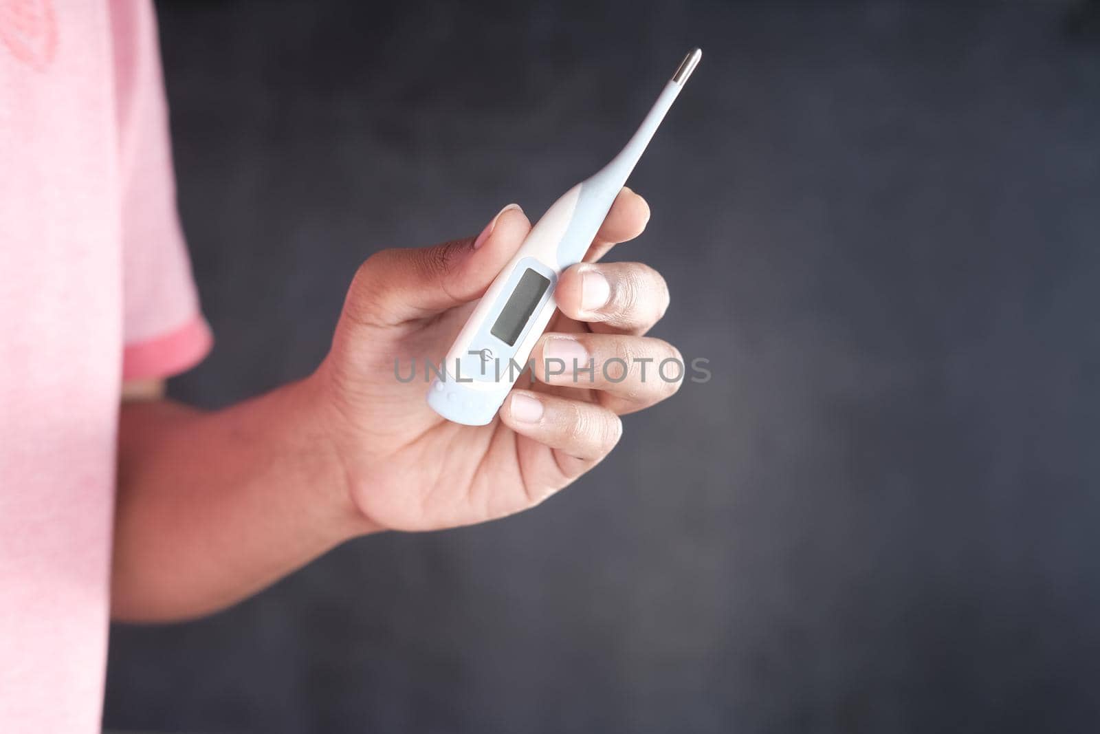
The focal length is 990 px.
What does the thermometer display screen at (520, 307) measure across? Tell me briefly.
The real-world width of the thermometer display screen at (520, 307) is close to 0.3 in.

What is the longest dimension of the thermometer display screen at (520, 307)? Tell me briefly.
The estimated length of the thermometer display screen at (520, 307) is 0.8 in.

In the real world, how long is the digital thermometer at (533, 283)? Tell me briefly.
Taking its longest dimension, the digital thermometer at (533, 283) measures about 4.9 in.

